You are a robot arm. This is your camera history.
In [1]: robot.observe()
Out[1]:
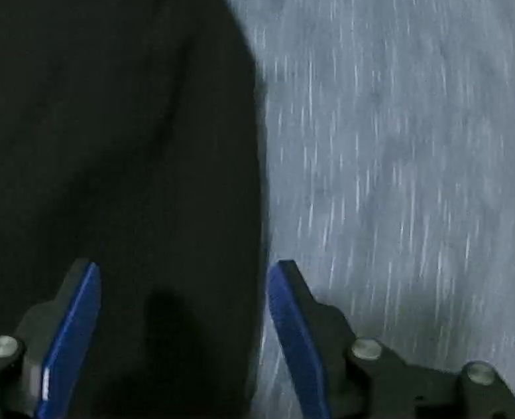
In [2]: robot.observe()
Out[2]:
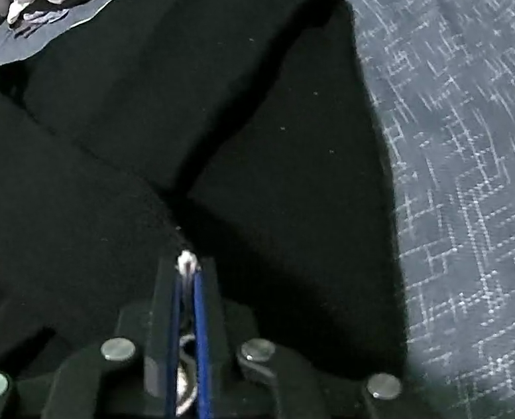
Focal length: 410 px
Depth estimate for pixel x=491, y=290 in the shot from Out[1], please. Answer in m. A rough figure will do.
0.20 m
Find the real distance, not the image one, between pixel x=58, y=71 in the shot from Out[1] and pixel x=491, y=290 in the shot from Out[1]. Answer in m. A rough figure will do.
0.28 m
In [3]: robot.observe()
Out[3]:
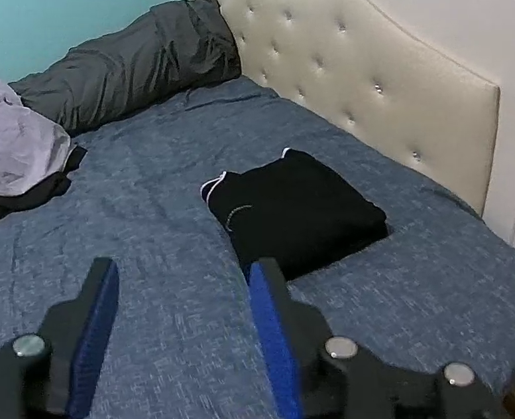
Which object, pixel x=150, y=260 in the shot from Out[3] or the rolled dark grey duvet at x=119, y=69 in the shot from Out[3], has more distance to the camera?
The rolled dark grey duvet at x=119, y=69 in the shot from Out[3]
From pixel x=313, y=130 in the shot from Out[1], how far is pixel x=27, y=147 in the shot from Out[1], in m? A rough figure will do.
0.16 m
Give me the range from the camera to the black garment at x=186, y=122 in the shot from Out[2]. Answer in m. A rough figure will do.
0.23 m
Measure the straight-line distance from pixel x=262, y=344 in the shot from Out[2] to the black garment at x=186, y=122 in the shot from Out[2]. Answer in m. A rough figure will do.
0.17 m
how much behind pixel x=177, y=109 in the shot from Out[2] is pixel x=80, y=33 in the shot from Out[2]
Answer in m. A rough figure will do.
0.19 m
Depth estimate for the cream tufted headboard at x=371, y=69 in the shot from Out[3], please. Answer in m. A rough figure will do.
0.73 m
